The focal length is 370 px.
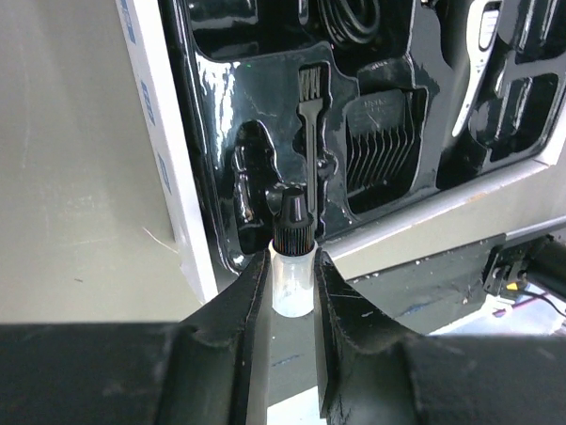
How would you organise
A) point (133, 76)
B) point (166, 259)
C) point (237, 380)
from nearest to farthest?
point (237, 380) < point (133, 76) < point (166, 259)

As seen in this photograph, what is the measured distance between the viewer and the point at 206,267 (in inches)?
6.12

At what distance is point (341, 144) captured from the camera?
0.563 ft

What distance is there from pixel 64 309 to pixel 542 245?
1.663ft

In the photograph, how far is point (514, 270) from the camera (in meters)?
0.448

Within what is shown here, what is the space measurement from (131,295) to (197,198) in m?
0.107

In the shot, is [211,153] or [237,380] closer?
[237,380]

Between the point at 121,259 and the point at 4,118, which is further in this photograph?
the point at 121,259

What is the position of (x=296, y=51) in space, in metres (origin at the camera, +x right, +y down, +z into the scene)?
(0.005, -0.061, 0.139)

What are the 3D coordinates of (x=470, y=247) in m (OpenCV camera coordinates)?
(0.202, 0.038, 0.389)

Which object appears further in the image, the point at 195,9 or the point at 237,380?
the point at 195,9

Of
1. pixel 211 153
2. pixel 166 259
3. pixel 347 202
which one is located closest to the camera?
pixel 211 153

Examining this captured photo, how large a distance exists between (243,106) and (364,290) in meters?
0.234

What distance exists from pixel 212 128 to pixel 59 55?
72 millimetres

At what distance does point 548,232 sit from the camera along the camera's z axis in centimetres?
46.3

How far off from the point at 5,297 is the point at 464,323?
19.10 inches

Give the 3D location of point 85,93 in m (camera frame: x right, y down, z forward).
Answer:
(-0.084, -0.051, 0.156)

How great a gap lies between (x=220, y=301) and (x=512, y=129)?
0.809 ft

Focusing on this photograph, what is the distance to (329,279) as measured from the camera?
0.107m

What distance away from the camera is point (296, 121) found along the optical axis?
153 millimetres

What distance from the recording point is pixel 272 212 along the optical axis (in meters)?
0.167

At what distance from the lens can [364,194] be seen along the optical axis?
0.671 feet

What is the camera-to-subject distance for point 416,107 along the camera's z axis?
0.190 meters
